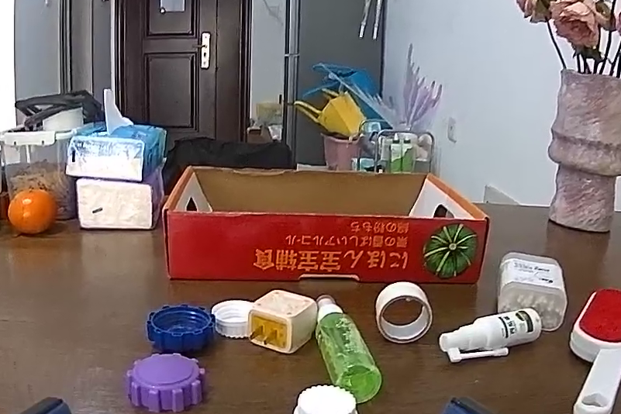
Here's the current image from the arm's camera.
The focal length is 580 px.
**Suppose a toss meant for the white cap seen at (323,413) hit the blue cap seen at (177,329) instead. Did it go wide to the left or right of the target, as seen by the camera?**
left

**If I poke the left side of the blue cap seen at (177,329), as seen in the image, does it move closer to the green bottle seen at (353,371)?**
yes

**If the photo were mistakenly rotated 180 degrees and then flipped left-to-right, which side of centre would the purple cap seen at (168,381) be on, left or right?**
left

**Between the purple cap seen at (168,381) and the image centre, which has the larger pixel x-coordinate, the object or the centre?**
the centre

